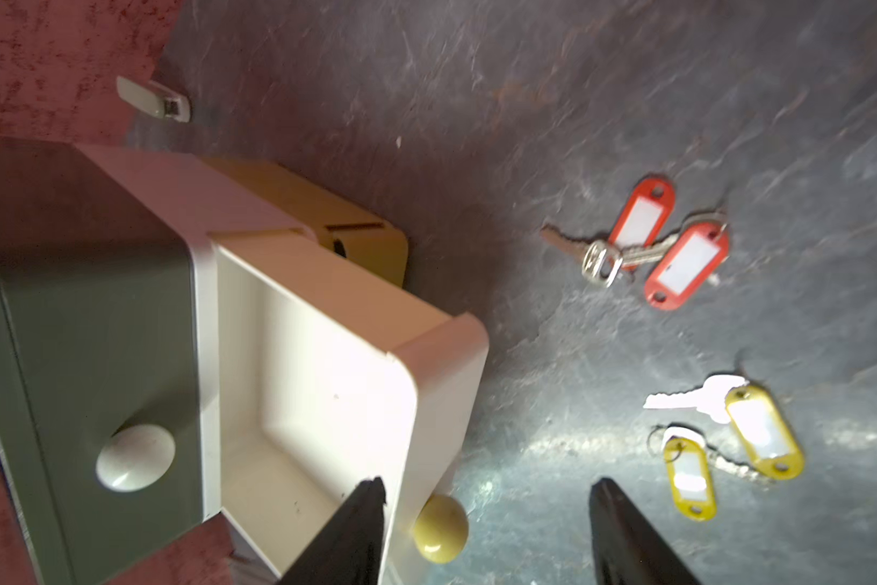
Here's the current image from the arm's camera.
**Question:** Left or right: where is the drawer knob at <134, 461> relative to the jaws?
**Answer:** left

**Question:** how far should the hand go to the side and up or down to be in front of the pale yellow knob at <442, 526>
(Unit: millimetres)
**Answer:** left: 21, down: 91

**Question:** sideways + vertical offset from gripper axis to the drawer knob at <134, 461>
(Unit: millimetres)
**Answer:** left: 173, down: 61

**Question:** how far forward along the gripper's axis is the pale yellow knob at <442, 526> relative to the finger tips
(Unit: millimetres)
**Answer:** 53

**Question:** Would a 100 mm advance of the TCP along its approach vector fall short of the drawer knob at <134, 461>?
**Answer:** no

